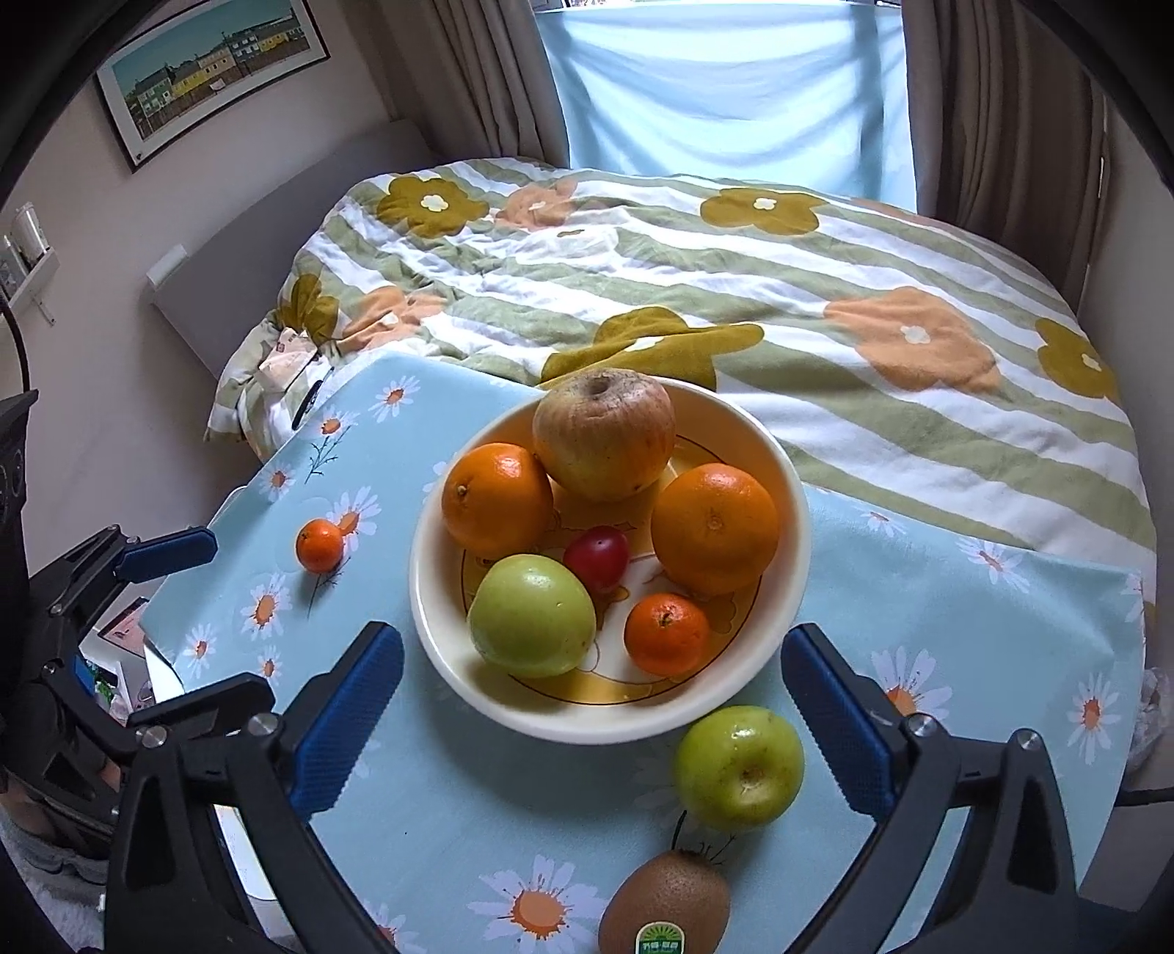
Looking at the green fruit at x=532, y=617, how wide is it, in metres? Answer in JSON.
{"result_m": 0.051}
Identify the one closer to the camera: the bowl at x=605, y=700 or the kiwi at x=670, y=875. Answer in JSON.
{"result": "kiwi"}
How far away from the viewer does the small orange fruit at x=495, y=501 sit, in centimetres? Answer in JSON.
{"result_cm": 20.9}
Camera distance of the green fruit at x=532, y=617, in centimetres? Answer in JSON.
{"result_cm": 17.1}
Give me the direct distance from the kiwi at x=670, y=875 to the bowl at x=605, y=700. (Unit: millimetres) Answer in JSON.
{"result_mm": 86}
